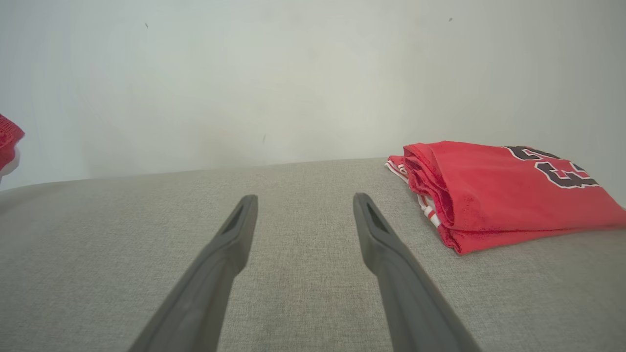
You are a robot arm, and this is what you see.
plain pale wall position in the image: (244, 73)
